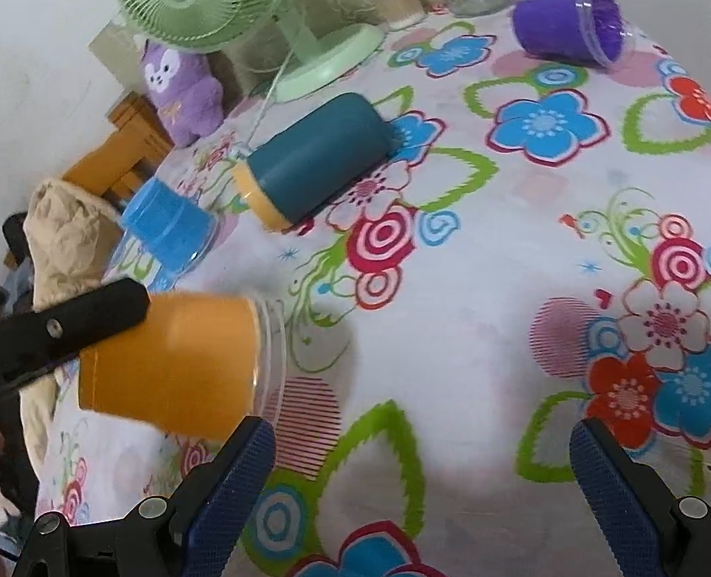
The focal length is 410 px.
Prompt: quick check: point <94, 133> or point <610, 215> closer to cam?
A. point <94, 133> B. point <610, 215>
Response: B.

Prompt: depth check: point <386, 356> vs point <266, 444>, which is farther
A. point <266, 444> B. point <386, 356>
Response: B.

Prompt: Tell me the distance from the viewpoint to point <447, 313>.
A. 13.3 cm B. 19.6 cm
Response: B.

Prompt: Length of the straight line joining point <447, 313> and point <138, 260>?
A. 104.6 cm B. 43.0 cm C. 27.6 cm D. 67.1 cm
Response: B.

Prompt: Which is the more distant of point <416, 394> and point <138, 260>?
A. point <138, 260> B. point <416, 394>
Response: A.

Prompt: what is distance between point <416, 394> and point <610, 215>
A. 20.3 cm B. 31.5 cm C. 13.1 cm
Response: C.

